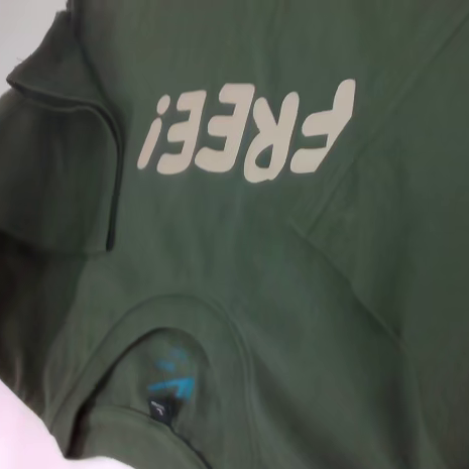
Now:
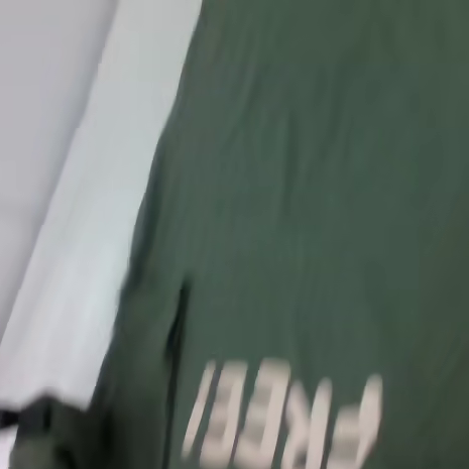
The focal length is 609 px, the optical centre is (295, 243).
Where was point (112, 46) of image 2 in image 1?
out of view
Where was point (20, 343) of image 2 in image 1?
out of view
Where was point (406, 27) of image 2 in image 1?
out of view
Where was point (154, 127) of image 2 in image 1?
out of view
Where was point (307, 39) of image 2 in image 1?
out of view
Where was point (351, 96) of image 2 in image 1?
out of view
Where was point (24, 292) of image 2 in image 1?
out of view
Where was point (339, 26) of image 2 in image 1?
out of view
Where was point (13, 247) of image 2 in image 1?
out of view
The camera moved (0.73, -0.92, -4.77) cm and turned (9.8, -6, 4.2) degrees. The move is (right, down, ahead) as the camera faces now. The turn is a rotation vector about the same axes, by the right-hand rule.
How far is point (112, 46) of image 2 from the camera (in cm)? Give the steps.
Match in image 1: out of view, so can't triangulate
Depth ≈ 84.4 cm
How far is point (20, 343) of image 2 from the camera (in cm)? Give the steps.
Match in image 1: out of view, so can't triangulate
Depth ≈ 76.1 cm
